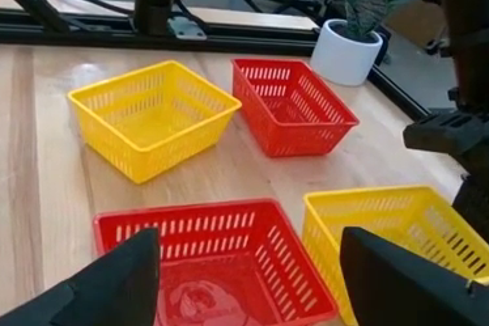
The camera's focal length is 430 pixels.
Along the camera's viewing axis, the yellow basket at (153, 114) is 50.9 cm out.
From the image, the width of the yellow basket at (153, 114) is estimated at 15.5 cm.
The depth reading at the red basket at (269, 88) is 58.7 cm.
